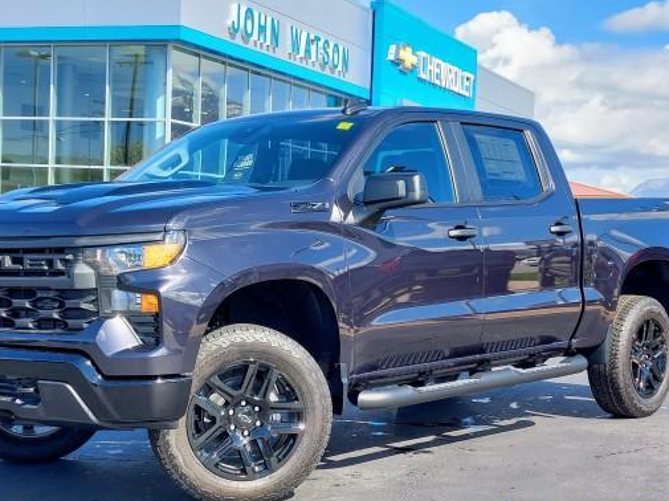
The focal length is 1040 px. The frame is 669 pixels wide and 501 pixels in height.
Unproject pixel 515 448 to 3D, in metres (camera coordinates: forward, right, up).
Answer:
(6.39, 1.11, -1.21)

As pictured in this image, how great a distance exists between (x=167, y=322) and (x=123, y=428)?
1.73 feet

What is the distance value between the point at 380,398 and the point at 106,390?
1554 mm

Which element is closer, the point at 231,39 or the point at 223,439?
the point at 223,439

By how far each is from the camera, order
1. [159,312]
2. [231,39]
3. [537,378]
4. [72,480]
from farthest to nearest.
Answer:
[231,39], [537,378], [72,480], [159,312]

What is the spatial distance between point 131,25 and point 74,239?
23.0m

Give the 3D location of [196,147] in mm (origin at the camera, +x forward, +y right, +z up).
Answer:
(6276, -834, 622)

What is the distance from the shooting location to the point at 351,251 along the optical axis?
5267 mm

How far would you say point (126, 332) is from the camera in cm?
444

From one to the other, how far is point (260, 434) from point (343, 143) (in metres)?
1.68

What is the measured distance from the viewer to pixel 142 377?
4434 mm

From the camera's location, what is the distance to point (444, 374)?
238 inches

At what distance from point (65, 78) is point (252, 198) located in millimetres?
23713

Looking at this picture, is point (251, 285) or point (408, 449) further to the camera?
point (408, 449)

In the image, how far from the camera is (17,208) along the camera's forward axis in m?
4.79

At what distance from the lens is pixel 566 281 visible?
670 centimetres

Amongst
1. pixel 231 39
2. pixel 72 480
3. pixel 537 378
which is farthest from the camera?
pixel 231 39

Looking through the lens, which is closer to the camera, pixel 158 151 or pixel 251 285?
pixel 251 285

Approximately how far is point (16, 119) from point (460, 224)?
934 inches

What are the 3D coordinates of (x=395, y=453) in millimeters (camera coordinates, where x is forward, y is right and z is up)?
(6185, 361, -1207)

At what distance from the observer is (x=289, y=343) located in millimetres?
4951

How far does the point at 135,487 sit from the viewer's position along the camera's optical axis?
5.28m

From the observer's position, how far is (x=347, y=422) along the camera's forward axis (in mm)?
7232
